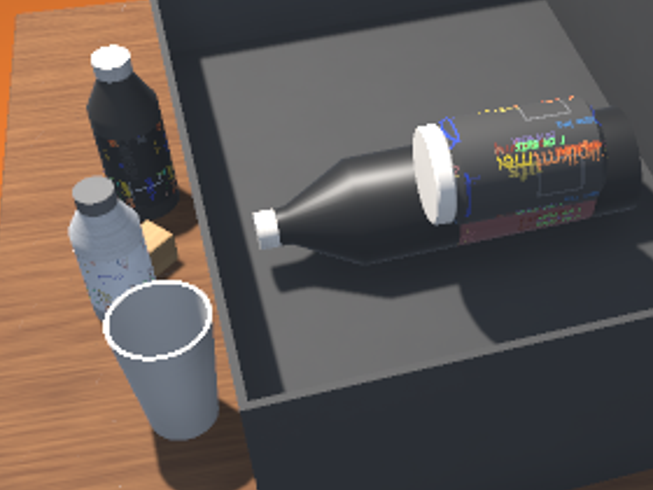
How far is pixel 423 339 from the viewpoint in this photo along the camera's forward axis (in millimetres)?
938

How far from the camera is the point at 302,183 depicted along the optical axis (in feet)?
3.540

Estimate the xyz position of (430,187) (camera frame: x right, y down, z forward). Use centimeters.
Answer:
(7.6, -4.2, 89.0)

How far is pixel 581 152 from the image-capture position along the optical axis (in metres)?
0.875

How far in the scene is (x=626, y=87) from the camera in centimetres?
107.3

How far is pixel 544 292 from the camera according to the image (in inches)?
37.88

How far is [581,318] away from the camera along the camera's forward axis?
3.082 ft

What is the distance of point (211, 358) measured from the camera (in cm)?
85.2

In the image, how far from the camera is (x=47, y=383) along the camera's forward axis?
3.093 ft

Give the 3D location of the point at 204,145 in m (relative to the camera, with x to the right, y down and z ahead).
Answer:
(-0.110, -0.090, 1.126)

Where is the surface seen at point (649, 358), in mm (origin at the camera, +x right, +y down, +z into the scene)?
(203, 71, 745)

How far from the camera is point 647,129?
1042 millimetres
